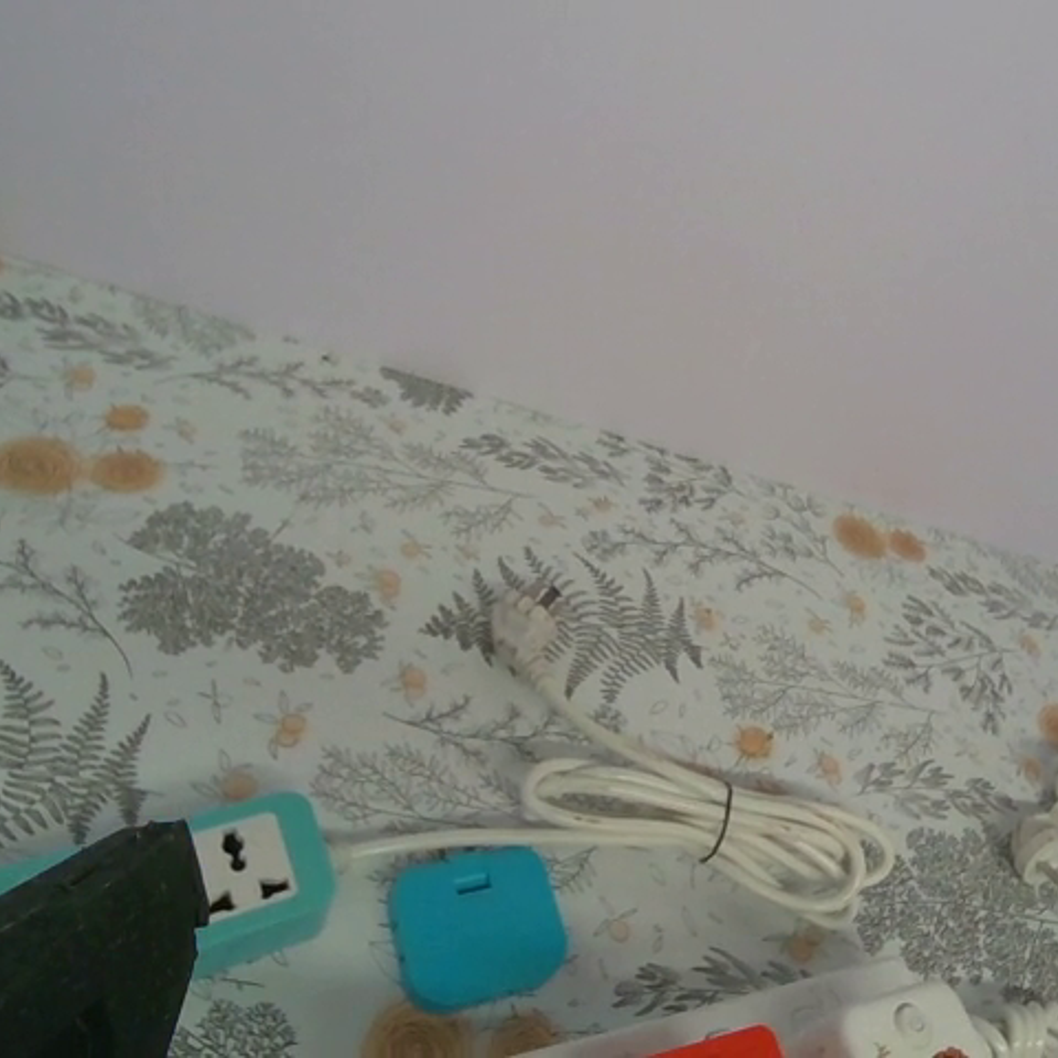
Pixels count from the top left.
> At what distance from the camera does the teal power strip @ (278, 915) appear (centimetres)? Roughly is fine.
The depth is 34 cm.
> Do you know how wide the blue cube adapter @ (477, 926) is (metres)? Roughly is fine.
0.07 m
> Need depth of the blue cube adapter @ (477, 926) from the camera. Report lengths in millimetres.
It's 374 mm away.
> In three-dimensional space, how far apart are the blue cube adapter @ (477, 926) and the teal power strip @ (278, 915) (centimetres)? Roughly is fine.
That's roughly 8 cm.
